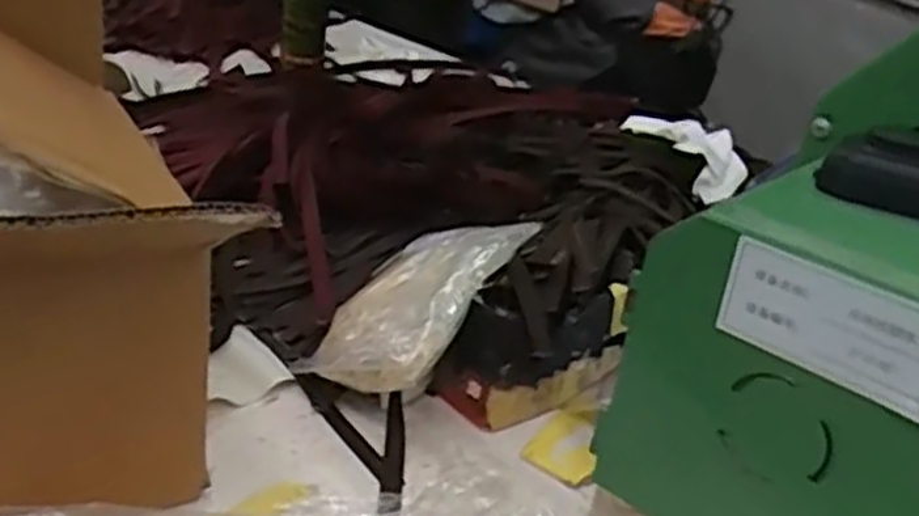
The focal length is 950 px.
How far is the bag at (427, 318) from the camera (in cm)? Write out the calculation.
Endpoints: (290, 369), (541, 226)
True size ~ 23.1 cm
Apparent size = sqrt((541 - 290)**2 + (369 - 226)**2) = 289 px
Depth = focal length * true size / apparent size = 950 * 23.1 / 289 = 75.9 cm
